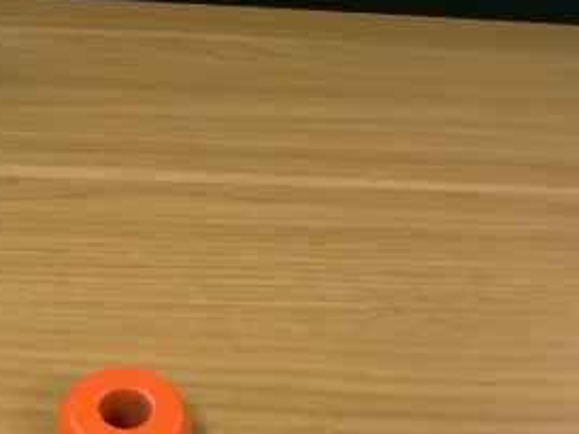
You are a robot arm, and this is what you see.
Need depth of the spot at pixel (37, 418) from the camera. 27.3 centimetres
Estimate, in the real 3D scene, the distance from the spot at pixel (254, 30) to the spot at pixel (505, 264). 26.6 centimetres
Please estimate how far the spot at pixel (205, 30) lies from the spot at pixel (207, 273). 26.4 centimetres
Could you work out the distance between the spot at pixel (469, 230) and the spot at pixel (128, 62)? 23.2 centimetres
